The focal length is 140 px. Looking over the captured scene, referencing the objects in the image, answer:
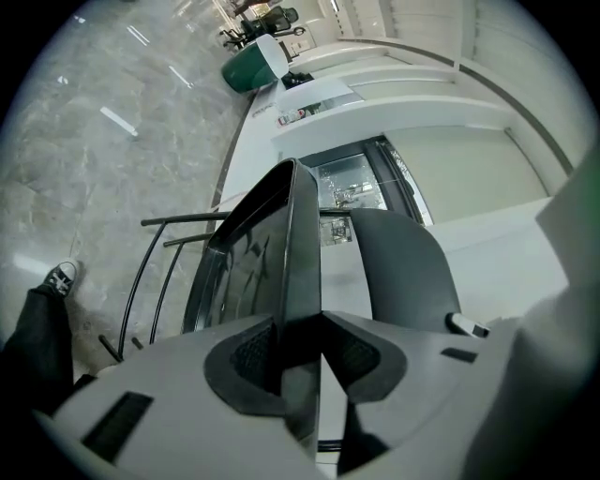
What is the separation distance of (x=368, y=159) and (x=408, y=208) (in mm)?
467

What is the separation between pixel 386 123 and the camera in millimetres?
681

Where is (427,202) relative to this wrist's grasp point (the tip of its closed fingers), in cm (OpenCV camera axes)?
(59.0, -23.5, 42.1)

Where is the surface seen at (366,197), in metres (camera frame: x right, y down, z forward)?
(0.408, -0.274, 0.838)

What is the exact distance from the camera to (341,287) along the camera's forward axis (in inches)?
16.79

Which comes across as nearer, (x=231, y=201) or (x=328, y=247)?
(x=328, y=247)

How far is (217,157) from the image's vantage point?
88.5cm

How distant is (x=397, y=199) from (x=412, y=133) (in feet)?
1.70

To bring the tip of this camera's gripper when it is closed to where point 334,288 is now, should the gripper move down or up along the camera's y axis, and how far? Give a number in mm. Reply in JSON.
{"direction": "down", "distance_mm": 101}

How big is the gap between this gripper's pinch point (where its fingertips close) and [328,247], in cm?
36.1

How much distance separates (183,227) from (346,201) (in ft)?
3.18

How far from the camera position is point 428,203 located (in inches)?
20.73

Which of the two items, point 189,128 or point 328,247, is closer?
point 328,247

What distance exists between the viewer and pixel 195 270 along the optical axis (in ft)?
2.12

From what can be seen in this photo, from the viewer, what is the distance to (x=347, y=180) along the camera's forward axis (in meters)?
0.94

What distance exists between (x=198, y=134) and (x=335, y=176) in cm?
103.9

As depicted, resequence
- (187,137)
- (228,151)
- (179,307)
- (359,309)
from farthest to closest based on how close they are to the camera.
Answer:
1. (228,151)
2. (187,137)
3. (179,307)
4. (359,309)

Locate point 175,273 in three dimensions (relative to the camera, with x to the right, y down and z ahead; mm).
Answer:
(-608, 160, 539)

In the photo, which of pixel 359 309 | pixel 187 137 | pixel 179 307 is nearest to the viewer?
pixel 359 309

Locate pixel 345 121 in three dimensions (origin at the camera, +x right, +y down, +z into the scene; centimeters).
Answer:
(26.6, -73.1, 69.9)

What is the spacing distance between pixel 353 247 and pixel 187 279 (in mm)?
786

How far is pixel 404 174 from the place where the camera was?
0.67m

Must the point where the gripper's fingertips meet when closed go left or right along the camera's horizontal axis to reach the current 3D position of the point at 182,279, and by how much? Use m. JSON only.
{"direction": "left", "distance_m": 0.603}

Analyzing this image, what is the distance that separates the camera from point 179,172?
1.982 ft

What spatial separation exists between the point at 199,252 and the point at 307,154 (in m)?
0.95

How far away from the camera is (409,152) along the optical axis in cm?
63.5

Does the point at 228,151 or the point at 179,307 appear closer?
the point at 179,307
